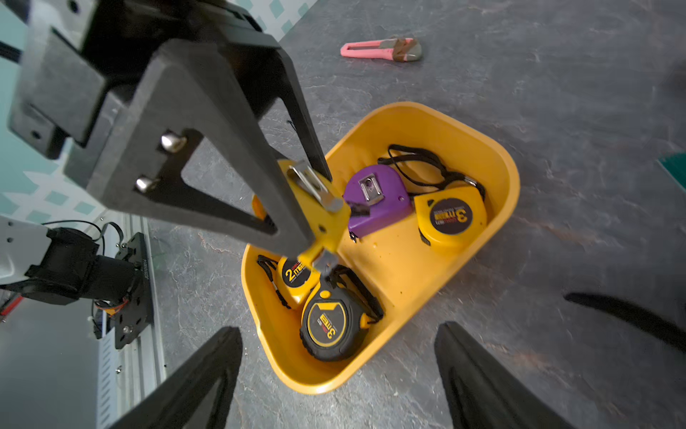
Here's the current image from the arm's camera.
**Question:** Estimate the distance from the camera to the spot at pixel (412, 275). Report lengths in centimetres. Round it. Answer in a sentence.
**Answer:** The distance from the camera to the spot at pixel (412, 275) is 24 centimetres.

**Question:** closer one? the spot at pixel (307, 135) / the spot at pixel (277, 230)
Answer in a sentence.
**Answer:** Depth-wise, of the spot at pixel (307, 135) and the spot at pixel (277, 230), the nearer is the spot at pixel (277, 230).

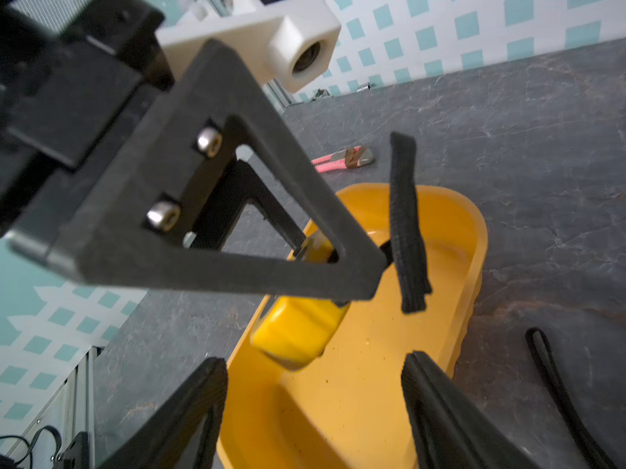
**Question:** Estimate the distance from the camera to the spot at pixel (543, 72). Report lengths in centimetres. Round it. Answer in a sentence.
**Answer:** The distance from the camera to the spot at pixel (543, 72) is 31 centimetres.

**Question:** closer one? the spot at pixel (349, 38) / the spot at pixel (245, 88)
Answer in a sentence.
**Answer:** Depth-wise, of the spot at pixel (349, 38) and the spot at pixel (245, 88), the nearer is the spot at pixel (245, 88).

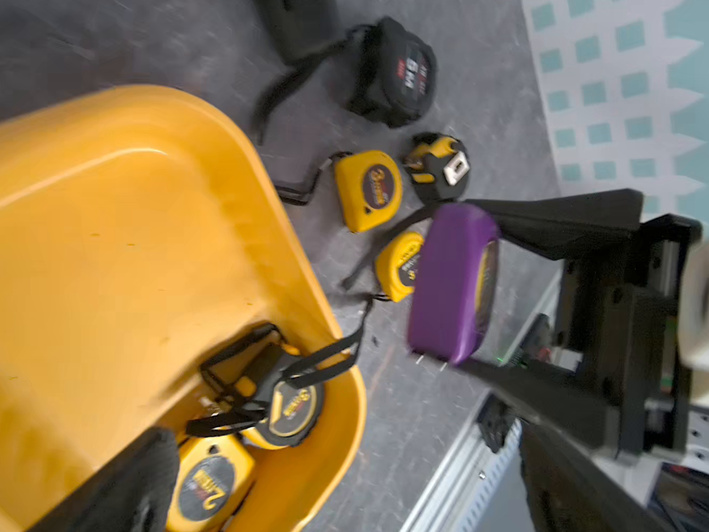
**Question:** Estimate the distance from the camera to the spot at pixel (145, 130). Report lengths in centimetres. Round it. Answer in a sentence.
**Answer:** The distance from the camera to the spot at pixel (145, 130) is 19 centimetres.

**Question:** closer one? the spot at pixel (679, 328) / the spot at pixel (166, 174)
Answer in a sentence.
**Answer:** Depth-wise, of the spot at pixel (679, 328) and the spot at pixel (166, 174), the nearer is the spot at pixel (679, 328).

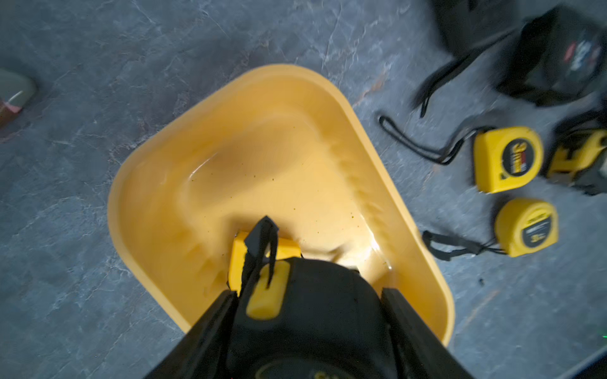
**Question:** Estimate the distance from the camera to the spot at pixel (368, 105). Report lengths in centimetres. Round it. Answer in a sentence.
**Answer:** The distance from the camera to the spot at pixel (368, 105) is 20 centimetres.

